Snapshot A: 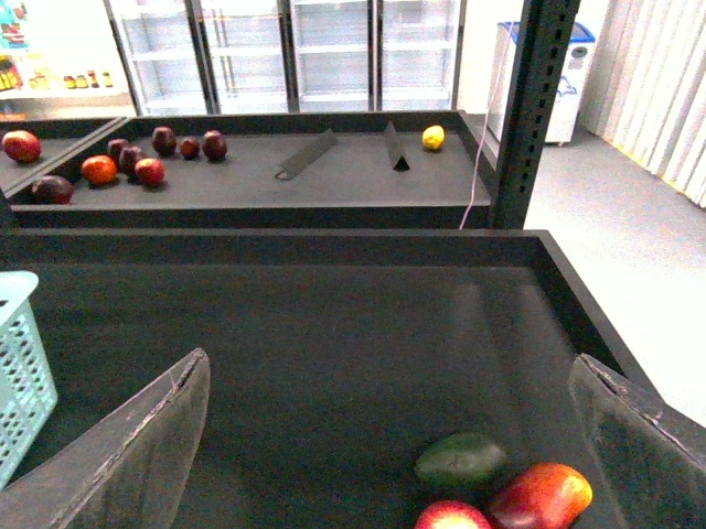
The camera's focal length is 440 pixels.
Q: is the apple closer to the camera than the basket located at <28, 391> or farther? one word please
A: farther
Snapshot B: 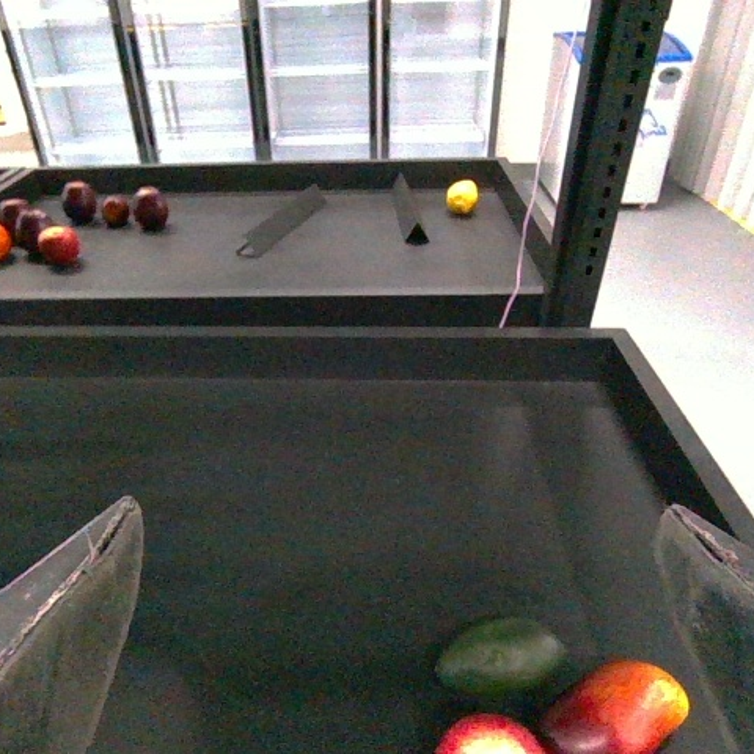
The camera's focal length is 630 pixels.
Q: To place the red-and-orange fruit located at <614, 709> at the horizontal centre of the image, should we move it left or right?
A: left
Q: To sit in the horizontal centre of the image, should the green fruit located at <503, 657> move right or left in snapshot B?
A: left
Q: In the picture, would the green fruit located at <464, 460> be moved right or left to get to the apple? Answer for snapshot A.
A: left
